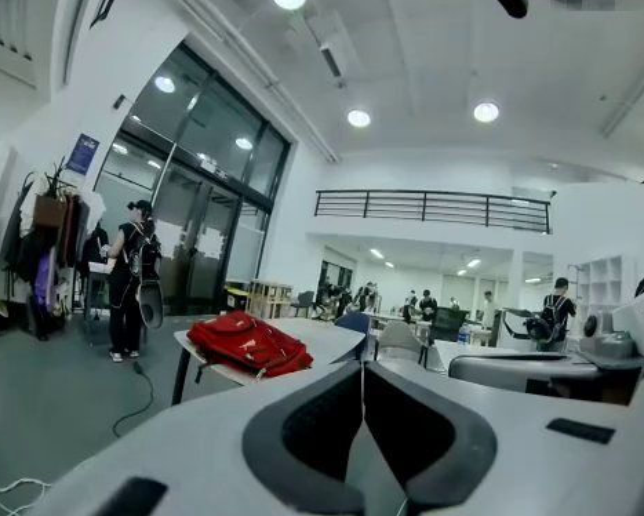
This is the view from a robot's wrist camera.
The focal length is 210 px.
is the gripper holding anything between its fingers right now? No, it's empty
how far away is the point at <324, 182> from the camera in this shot about 5.67 m
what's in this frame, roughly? A wrist or gripper camera view of a bright, high-ceilinged workspace with tables, a red bag on a table, a coat rack and several people around the room.
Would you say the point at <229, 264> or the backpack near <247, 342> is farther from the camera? the point at <229, 264>
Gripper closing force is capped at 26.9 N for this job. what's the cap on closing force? The closing force is capped at 26.9 N.
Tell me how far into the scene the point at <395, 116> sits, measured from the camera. about 3.79 m
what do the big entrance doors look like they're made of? Glass with dark frames
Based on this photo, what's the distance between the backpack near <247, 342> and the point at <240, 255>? about 3.69 m
